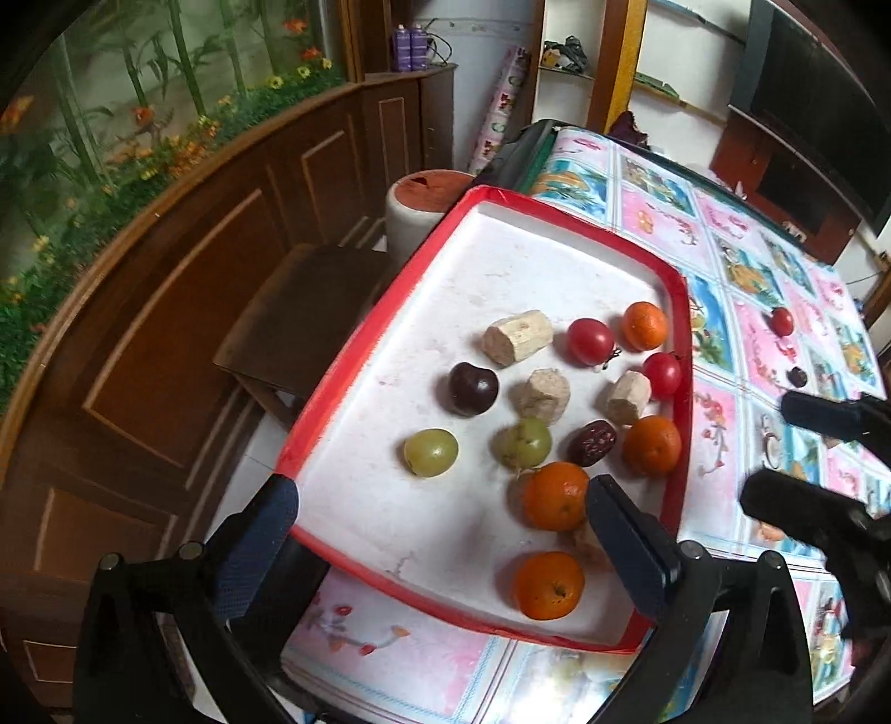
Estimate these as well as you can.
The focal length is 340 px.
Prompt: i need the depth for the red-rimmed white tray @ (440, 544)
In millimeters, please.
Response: 159 millimeters

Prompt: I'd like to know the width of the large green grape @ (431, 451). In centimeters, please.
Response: 2.7 centimeters

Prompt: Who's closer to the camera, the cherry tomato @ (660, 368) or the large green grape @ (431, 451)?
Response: the large green grape

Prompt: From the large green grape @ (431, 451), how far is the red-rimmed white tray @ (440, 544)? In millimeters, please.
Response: 49 millimeters

